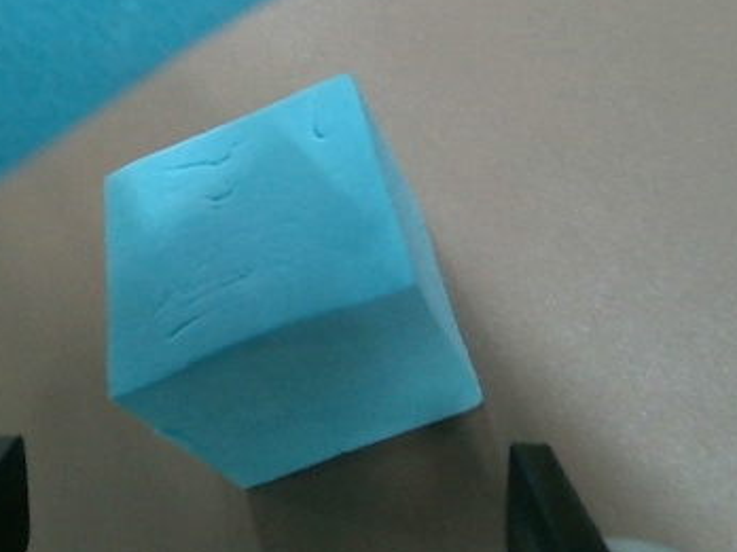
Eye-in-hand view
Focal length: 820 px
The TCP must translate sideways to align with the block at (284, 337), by 0.2 cm to the right.
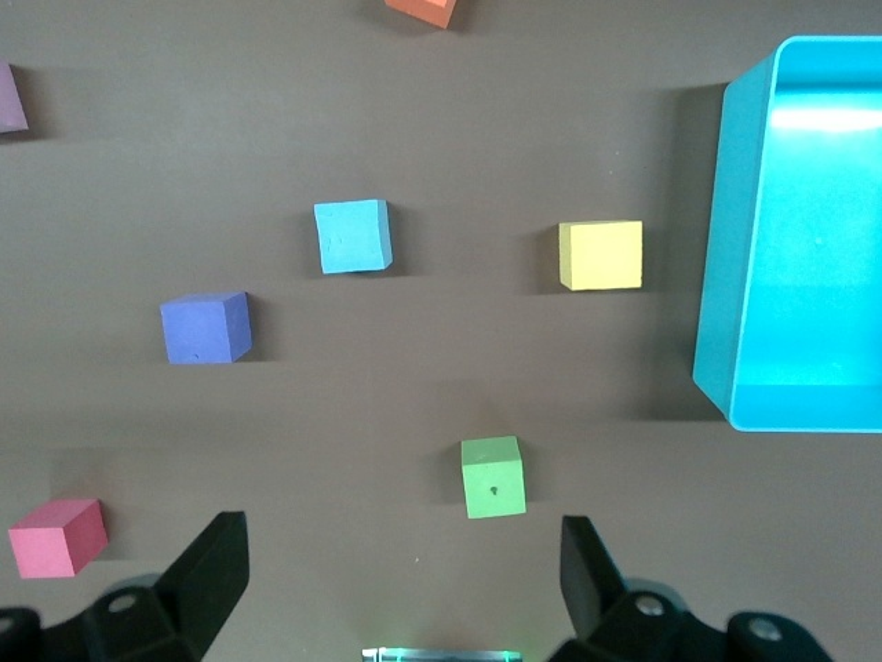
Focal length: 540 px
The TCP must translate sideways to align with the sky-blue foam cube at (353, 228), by 6.8 cm to the left.
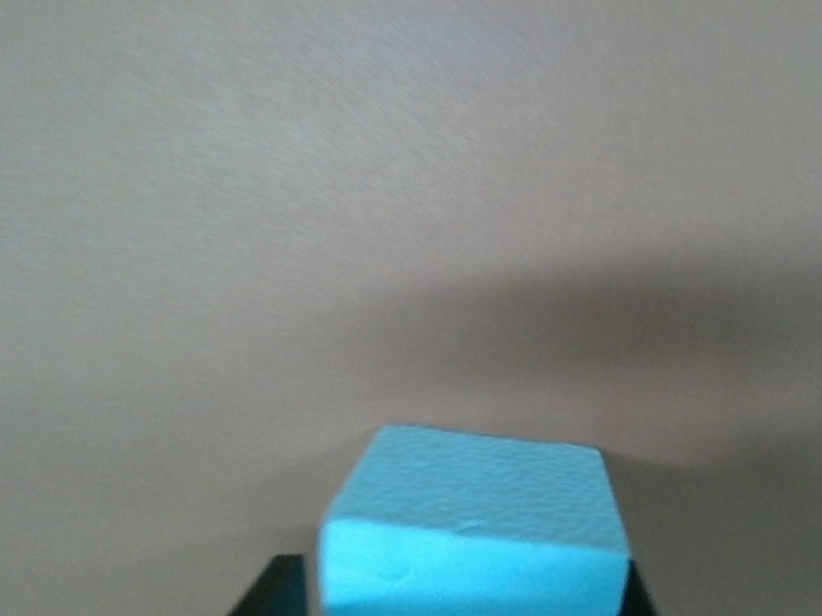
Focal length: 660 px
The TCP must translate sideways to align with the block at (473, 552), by 0.5 cm to the right.
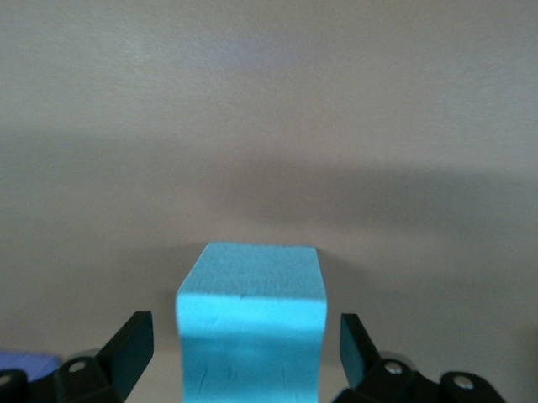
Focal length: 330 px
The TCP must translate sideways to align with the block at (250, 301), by 0.3 cm to the right.
